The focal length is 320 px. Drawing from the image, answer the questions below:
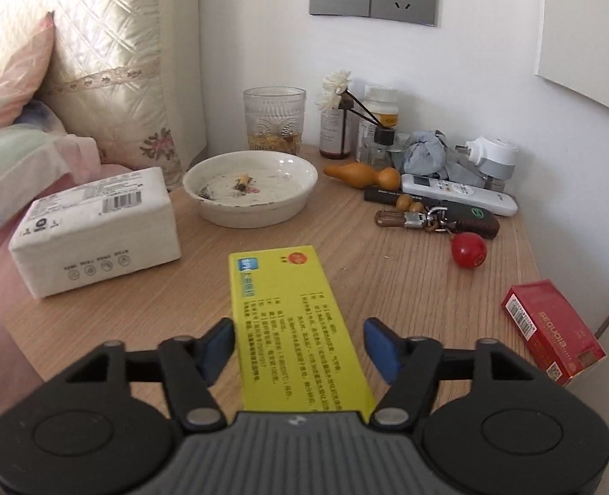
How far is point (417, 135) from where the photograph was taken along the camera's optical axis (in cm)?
35.3

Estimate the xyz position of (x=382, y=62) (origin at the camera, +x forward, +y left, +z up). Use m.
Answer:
(0.371, -0.105, 0.247)

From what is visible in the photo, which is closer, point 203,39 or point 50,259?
point 50,259

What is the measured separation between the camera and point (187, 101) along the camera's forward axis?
1.486ft

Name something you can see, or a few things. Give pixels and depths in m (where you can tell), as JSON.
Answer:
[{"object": "white dish", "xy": [250, 191], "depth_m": 0.326}, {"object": "wooden nightstand", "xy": [380, 273], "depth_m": 0.242}, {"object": "remote", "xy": [458, 191], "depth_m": 0.327}, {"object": "white tissue pack", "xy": [94, 235], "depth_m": 0.191}, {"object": "red ball", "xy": [469, 250], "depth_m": 0.237}, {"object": "long yellow box", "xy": [293, 325]}]

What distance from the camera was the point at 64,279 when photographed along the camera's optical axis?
0.634 feet

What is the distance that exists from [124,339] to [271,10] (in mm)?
457

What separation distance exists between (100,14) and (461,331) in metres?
0.603

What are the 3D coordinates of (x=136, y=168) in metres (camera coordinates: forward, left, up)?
(0.459, 0.272, 0.128)

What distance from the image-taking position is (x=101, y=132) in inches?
17.09

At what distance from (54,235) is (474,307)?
0.307 m

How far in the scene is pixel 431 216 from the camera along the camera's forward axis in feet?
0.948

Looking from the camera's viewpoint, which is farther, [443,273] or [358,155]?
[358,155]

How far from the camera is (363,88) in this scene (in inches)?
15.81

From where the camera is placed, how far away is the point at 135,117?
40.9 cm

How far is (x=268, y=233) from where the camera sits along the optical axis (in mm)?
277

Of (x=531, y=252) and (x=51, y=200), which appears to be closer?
(x=51, y=200)

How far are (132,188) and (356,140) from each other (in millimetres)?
302
